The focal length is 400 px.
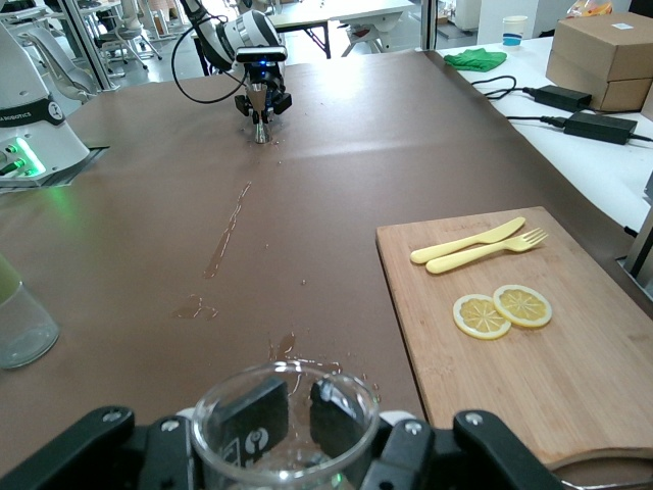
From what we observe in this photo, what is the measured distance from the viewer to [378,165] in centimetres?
73.5

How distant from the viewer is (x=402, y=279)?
46.6 centimetres

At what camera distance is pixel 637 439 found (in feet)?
0.989

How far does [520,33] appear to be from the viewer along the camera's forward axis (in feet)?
4.089

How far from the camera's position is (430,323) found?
1.346 ft

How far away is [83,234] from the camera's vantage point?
65.7cm

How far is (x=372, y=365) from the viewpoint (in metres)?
0.399

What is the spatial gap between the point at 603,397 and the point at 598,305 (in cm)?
11.1

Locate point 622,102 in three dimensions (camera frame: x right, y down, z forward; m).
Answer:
(0.598, -0.294, 0.797)

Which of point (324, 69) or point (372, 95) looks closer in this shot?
point (372, 95)

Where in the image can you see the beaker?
[287, 428]

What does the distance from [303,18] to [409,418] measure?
100.13 inches

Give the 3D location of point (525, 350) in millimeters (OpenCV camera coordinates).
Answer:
(187, 99, 372)

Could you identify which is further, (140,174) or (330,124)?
(330,124)

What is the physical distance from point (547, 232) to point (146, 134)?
942mm

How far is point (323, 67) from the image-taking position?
1.317 m

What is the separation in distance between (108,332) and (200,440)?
0.447m

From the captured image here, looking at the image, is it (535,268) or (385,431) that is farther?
(535,268)
